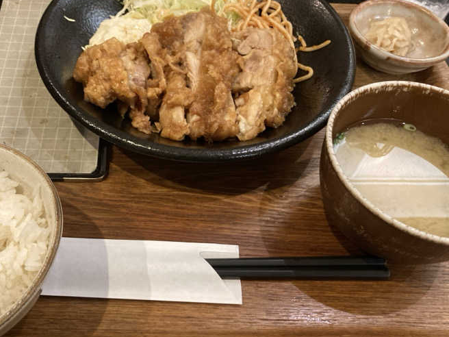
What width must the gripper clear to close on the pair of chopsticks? 13 millimeters.
